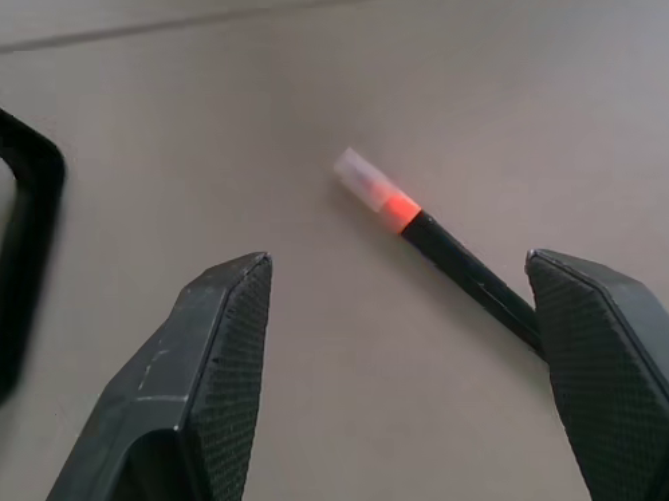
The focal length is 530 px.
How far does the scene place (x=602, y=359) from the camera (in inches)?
2.74

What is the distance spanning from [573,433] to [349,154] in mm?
125

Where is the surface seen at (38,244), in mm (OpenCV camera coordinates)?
(-93, -2, 168)

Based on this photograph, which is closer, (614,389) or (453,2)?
(614,389)

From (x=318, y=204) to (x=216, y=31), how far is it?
0.084 meters

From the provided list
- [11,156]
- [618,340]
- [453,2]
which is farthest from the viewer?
[453,2]

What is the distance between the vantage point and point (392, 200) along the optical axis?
0.175m

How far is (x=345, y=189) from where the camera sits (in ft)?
0.596

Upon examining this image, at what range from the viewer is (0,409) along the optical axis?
0.153 metres

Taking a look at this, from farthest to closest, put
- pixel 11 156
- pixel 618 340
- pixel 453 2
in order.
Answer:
pixel 453 2 > pixel 11 156 > pixel 618 340

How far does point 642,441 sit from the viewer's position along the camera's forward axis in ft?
0.199

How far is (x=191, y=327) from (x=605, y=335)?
5.5cm

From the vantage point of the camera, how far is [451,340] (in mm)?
164

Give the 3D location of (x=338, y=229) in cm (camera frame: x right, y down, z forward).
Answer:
(0.2, -0.7, 17.6)

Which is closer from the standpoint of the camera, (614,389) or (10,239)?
(614,389)

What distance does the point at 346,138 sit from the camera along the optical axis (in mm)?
188

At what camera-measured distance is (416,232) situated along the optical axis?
0.566ft

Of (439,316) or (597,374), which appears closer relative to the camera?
(597,374)

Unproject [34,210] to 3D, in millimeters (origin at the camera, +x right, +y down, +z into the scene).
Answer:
(-95, -13, 171)

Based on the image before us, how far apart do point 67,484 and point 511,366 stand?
0.134 metres

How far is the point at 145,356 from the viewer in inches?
2.65

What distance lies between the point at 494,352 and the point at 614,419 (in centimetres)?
9.8

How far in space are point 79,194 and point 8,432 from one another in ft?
0.242
